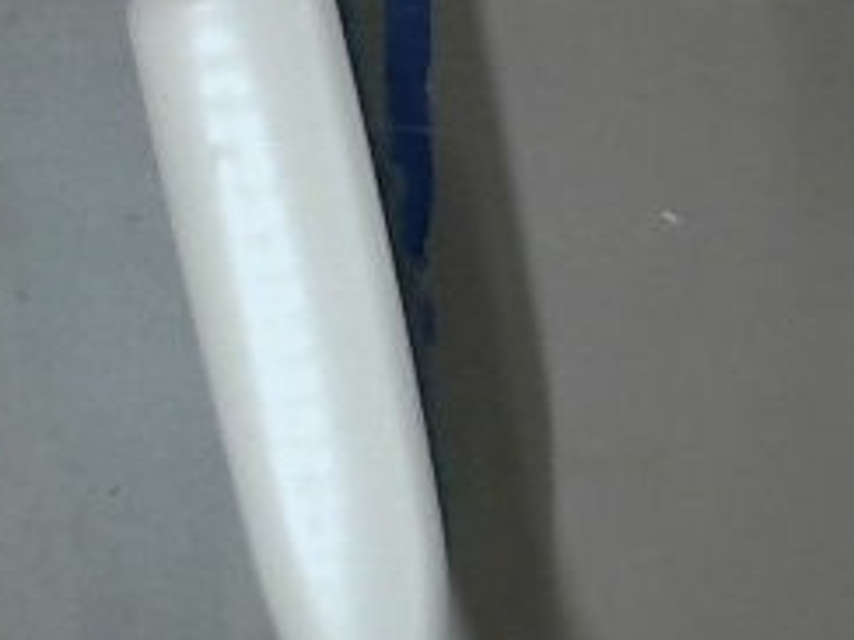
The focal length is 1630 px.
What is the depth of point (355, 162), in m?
0.291
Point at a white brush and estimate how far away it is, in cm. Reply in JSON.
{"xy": [236, 33], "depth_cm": 28.5}
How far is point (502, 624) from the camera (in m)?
0.371
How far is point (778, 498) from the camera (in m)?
0.359
